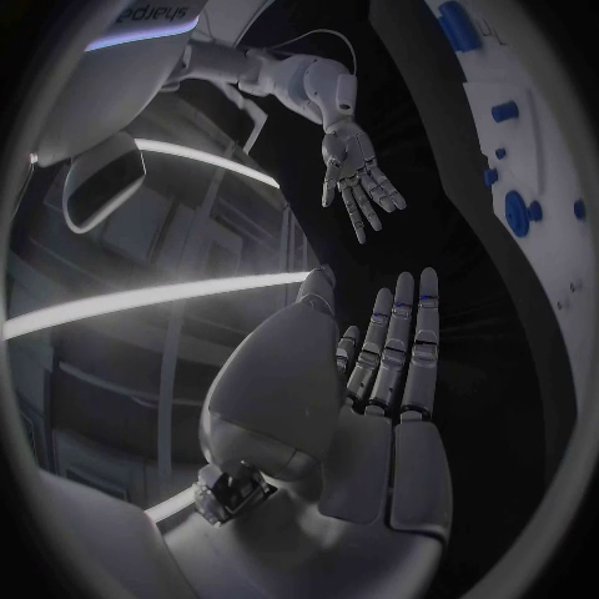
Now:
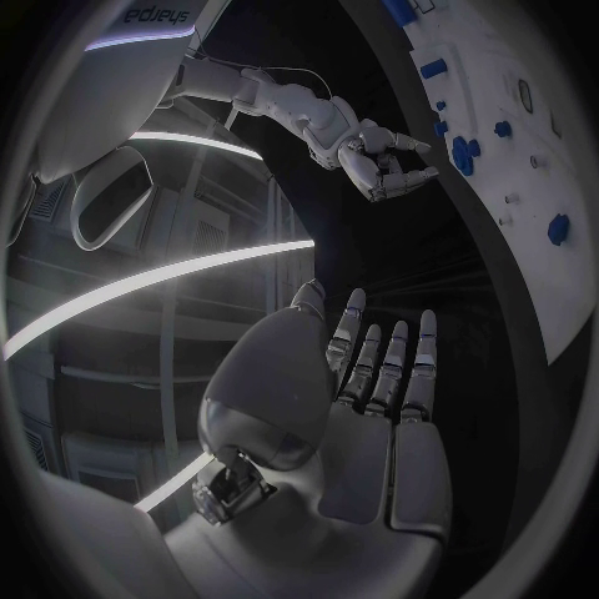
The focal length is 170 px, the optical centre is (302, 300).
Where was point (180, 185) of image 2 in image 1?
[196, 203]
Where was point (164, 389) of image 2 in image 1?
[162, 408]
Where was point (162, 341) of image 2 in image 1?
[165, 358]
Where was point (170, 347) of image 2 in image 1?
[172, 366]
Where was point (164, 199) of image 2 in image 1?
[179, 215]
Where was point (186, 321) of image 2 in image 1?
[191, 342]
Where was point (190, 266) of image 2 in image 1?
[199, 287]
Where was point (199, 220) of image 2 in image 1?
[212, 240]
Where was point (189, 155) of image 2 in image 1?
[207, 175]
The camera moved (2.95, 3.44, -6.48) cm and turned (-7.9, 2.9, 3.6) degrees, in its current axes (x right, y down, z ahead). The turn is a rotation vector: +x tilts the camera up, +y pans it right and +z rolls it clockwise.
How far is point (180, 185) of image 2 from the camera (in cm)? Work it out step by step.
Same point in image 1: (196, 203)
Lens distortion: too large to triangulate
Depth by eye ~ 207.8 cm
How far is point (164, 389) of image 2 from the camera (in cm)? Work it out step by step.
Same point in image 1: (162, 408)
Lens distortion: too large to triangulate
Depth by eye ~ 136.9 cm
